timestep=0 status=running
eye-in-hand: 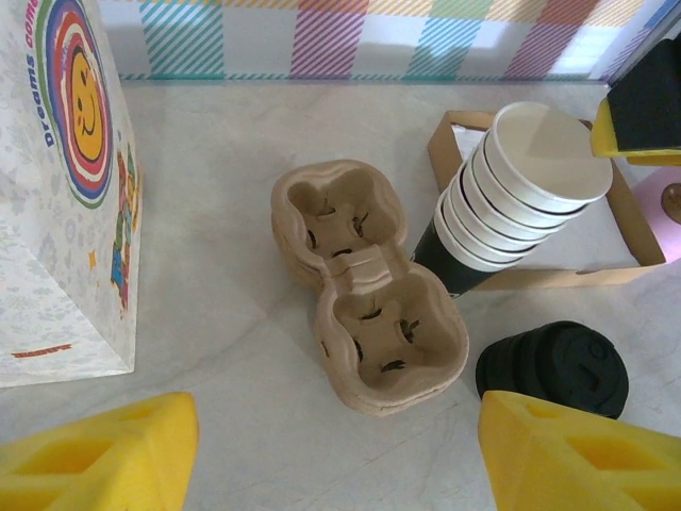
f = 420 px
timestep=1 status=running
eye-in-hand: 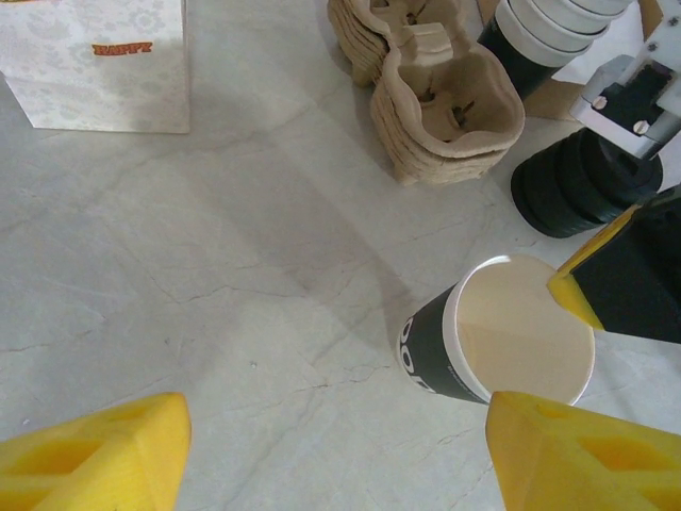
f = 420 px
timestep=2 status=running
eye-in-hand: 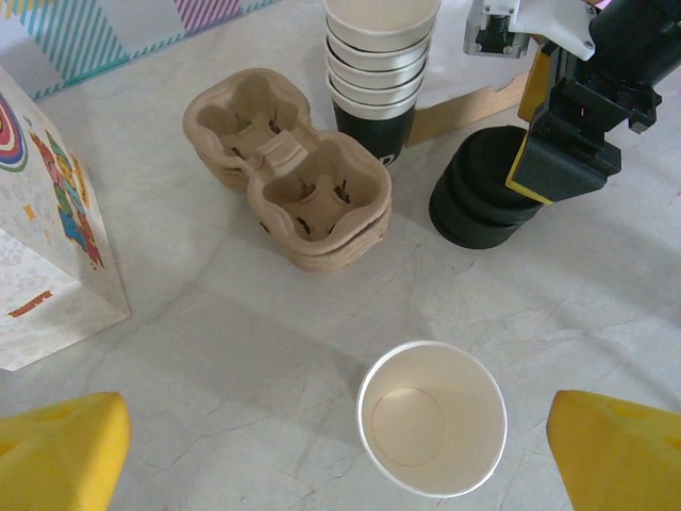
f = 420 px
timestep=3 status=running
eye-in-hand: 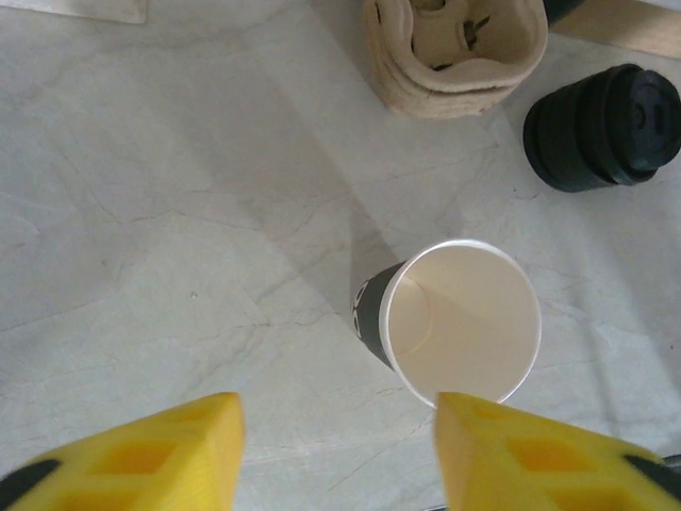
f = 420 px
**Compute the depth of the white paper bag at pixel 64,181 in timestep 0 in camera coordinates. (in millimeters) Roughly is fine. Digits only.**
198

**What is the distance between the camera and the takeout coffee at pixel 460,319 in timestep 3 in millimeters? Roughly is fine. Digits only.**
283

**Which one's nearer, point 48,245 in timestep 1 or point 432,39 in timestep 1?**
point 48,245 in timestep 1

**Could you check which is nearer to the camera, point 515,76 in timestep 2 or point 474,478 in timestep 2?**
point 474,478 in timestep 2

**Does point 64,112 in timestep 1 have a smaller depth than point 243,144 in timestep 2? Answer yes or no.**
Yes.

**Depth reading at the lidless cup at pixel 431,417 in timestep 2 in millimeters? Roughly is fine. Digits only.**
344

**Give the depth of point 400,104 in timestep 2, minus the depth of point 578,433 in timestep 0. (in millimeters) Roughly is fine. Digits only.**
287

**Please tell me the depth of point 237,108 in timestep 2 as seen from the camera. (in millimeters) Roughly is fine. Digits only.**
420

